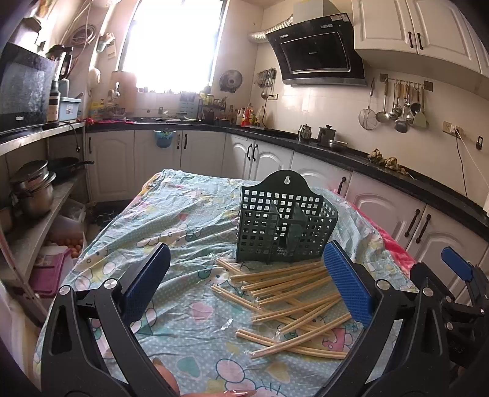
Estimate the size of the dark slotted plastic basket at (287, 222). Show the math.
Physical span ≈ 17.6 cm
Edges: (285, 261), (290, 170)
Span in the image = √((290 - 285)² + (261 - 170)²) = 91 px
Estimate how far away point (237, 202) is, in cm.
56.8
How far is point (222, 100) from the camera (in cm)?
198.8
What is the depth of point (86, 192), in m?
1.117
